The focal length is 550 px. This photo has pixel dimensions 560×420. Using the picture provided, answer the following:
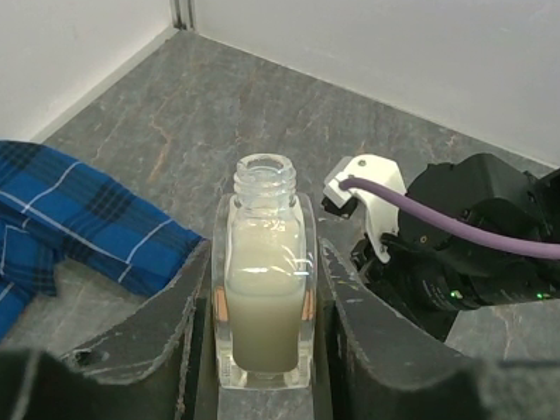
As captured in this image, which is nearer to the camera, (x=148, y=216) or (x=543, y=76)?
(x=148, y=216)

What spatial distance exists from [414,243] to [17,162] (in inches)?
18.55

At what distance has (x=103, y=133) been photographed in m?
0.74

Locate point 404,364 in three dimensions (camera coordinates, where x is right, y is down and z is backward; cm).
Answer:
(1.6, 2.0, -7.4)

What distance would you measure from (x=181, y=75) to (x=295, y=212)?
75.4cm

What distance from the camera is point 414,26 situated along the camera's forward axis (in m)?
0.74

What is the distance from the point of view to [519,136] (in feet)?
2.54

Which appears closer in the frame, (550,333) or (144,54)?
(550,333)

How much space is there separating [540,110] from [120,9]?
0.61 meters

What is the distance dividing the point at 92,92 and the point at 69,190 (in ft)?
0.83

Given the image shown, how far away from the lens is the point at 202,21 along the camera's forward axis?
36.21 inches

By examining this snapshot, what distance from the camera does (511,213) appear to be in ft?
1.00

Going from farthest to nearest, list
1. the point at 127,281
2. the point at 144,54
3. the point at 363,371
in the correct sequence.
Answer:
the point at 144,54 → the point at 127,281 → the point at 363,371

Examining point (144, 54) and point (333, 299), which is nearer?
point (333, 299)

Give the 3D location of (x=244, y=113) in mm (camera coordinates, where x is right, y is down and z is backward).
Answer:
(-50, -136, -774)

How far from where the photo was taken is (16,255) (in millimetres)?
566

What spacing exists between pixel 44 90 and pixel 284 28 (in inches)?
14.38

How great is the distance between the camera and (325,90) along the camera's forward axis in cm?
80.9

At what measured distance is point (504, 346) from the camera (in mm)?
567

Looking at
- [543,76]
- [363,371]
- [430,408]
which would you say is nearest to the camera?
[430,408]

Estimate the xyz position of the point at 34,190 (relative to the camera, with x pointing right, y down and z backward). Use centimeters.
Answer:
(-26.4, -2.1, -59.0)

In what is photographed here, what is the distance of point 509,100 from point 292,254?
2.373 ft

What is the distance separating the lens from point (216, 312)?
0.11 m
